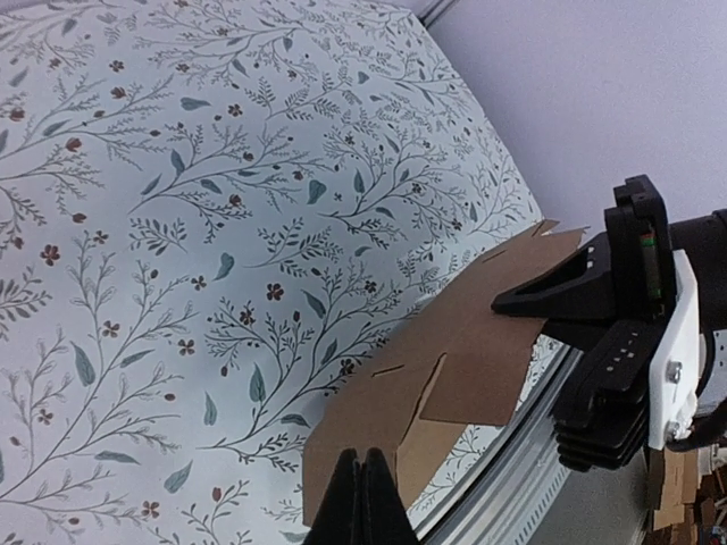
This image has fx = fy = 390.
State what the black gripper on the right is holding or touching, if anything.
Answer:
It appears to have its fingers at the end of a flattened, folded piece of brown cardboard.
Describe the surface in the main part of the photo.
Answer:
It's a pale surface with a printed pattern of leafy sprigs and small dark reddish flowers.
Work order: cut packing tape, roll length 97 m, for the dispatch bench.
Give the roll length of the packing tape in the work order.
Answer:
97 m
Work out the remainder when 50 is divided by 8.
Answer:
2
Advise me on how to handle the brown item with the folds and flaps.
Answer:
Grip it lightly by an edge or flap so that the thin, folded material doesn't crush or tear.
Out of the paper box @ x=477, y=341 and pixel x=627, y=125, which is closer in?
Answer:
the paper box @ x=477, y=341
